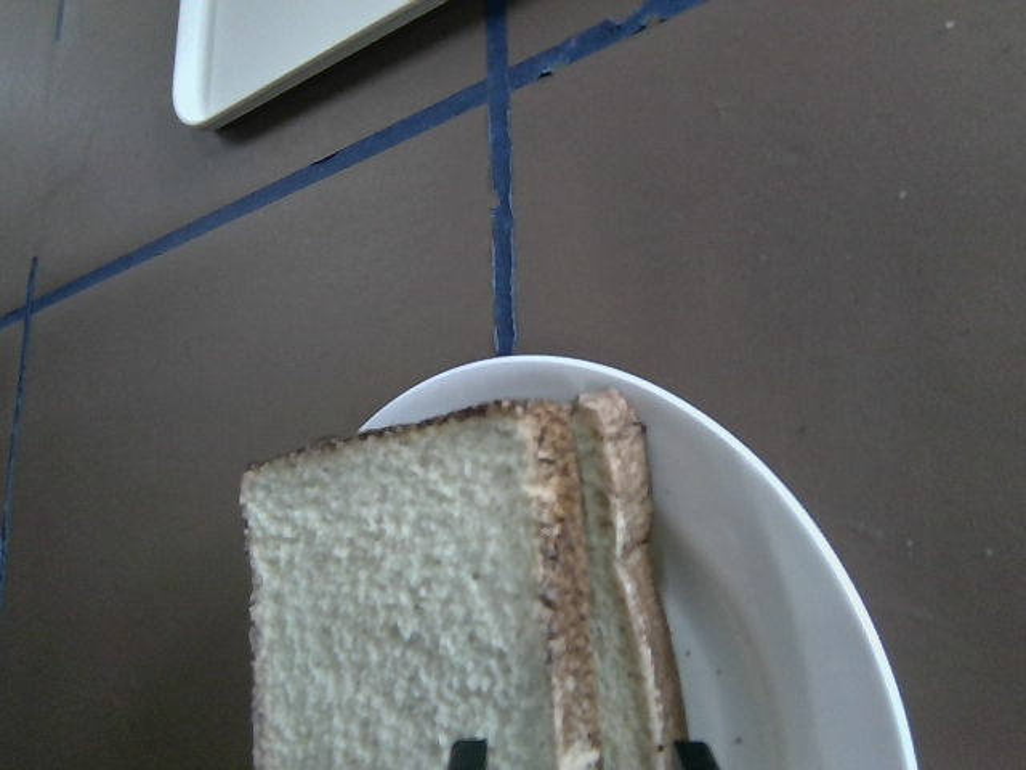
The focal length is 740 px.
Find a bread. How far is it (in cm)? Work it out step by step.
Location: (425, 584)
Edge pixels: (453, 415), (468, 737)
Span in pixels = √((468 − 453)² + (737 − 415)²) = 322 px
Physical span ≈ 7.5 cm
Distance from the camera = focal length × physical span ÷ span in pixels = 740 × 7.5 ÷ 322 = 17.2 cm
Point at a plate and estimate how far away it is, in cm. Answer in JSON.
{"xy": [786, 672], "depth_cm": 16.9}
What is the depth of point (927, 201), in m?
0.186
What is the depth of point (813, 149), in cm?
20.6
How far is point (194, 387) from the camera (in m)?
0.375
